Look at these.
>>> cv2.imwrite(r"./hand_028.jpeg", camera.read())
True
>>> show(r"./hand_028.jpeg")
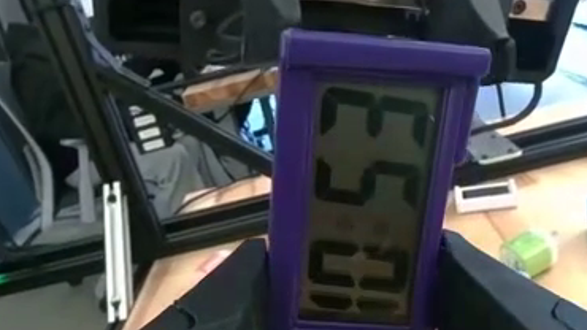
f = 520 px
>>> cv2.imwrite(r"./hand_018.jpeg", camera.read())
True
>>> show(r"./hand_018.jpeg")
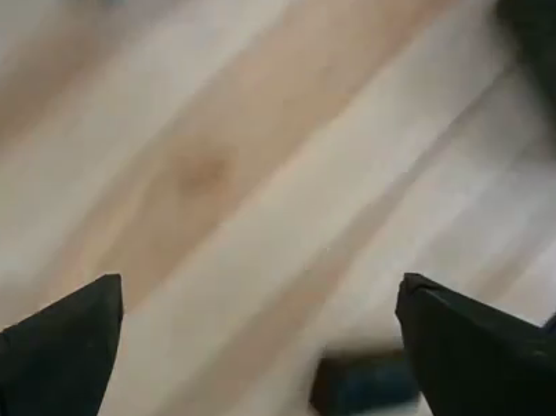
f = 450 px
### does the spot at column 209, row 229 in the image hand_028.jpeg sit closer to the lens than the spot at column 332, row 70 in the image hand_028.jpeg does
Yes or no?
no

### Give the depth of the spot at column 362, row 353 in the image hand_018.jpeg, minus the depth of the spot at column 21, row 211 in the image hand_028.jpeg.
-2971 millimetres

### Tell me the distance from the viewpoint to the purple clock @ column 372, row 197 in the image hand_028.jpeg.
91 millimetres

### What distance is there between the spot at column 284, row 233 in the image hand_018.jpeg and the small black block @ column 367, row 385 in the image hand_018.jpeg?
91 millimetres

